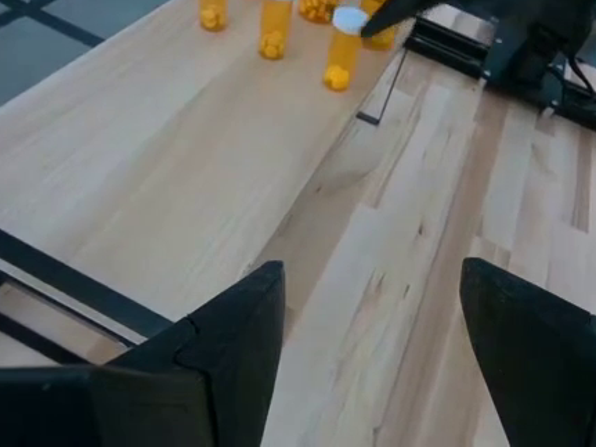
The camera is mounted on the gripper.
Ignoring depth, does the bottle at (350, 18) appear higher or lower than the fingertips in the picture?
Higher.
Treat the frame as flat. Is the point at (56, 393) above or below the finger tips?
Below.
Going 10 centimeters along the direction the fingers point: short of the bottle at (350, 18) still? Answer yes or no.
Yes.
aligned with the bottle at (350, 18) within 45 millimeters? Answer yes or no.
No.
